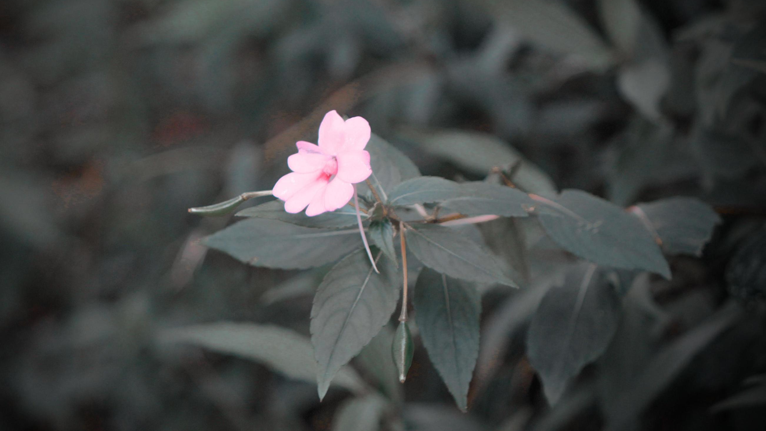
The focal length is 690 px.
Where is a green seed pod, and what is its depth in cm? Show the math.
Pixel: (403, 350)
Endpoints: (402, 382), (404, 321)
Apparent span = sqrt((404 - 402)**2 + (382 - 321)**2) = 61 px
Actual span ~ 2.0 cm
Distance from the camera = focal length * actual span / apparent span = 690 * 2.0 / 61 = 22.6 cm
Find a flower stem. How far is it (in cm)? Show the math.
Pixel: (404, 274)
Endpoints: (402, 222), (404, 321)
Apparent span = sqrt((404 - 402)**2 + (321 - 222)**2) = 99 px
Actual span ~ 3.3 cm
Distance from the camera = focal length * actual span / apparent span = 690 * 3.3 / 99 = 23.0 cm
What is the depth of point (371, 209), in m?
0.243
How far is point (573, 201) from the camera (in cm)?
27.0
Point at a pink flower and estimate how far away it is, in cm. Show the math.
Pixel: (326, 166)
Endpoints: (290, 212), (365, 120)
Apparent span = sqrt((365 - 290)**2 + (212 - 120)**2) = 119 px
Actual span ~ 3.9 cm
Distance from the camera = focal length * actual span / apparent span = 690 * 3.9 / 119 = 22.6 cm
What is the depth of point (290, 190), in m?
0.227
